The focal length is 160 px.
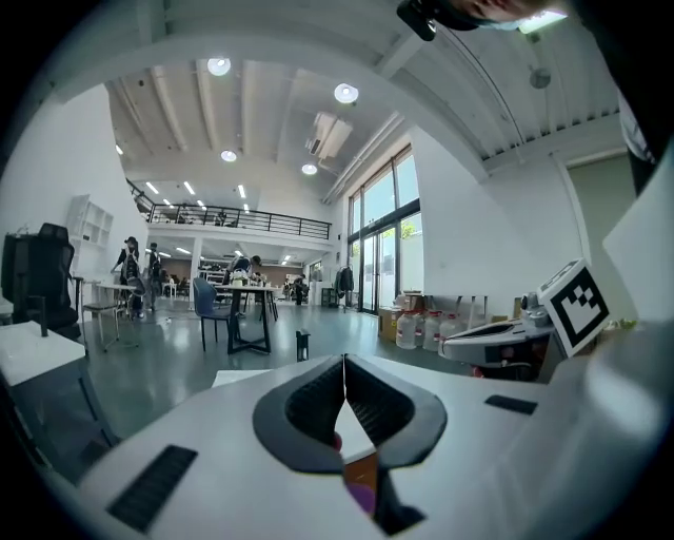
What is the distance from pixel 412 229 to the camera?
10.978 feet

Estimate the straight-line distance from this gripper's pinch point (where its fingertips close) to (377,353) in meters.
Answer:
2.035

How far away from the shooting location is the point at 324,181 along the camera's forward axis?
6.420 m

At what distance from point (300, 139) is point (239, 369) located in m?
6.398

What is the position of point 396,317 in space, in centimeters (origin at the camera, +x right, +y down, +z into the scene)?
(84.2, 66.8, 222.8)

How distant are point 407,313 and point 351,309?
10.828ft

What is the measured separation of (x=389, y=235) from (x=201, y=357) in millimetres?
4326

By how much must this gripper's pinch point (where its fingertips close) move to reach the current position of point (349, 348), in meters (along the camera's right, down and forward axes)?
(0.121, 0.962, 1.897)

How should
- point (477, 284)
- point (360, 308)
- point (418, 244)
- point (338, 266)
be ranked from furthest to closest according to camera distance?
point (338, 266) → point (360, 308) → point (418, 244) → point (477, 284)

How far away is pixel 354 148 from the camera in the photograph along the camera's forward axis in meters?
4.370

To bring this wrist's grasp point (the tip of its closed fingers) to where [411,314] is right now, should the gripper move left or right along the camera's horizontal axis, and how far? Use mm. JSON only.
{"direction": "right", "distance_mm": 1001}

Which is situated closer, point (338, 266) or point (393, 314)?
point (393, 314)

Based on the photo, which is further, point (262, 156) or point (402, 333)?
point (262, 156)

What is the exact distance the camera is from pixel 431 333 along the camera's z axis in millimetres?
1848

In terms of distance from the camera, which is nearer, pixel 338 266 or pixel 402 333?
pixel 402 333

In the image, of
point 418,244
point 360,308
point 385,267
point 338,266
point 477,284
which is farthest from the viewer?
point 338,266

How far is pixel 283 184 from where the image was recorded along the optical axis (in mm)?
6128

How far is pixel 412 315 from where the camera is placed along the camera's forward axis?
81.56 inches

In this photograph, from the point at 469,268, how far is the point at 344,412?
2.456m

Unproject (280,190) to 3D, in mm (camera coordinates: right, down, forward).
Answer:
(-2509, -3524, 6110)

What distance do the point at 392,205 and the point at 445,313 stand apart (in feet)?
10.291

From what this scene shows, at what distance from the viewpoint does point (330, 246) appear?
6.564 metres

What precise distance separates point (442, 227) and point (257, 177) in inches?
277.08

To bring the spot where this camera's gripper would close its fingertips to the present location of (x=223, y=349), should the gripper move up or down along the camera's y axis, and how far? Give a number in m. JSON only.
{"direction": "down", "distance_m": 0.842}

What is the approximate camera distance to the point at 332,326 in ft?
10.341

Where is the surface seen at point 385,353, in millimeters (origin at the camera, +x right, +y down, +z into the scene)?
(585, 1021, 1834)

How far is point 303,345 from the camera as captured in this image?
502 millimetres
